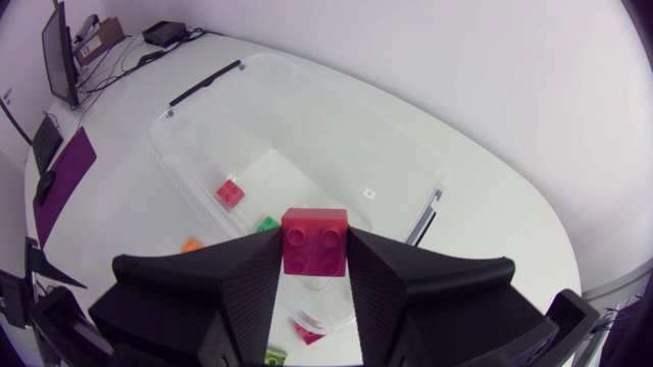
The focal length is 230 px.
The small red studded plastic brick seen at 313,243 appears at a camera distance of 10.1 centimeters.
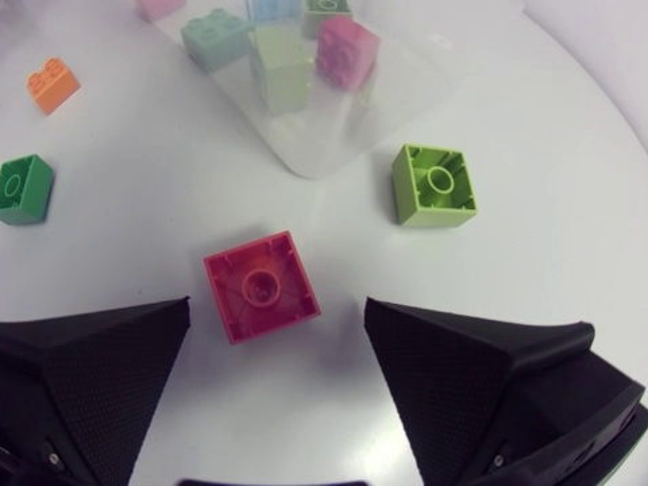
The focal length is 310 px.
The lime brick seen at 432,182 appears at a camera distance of 13.3 centimeters.
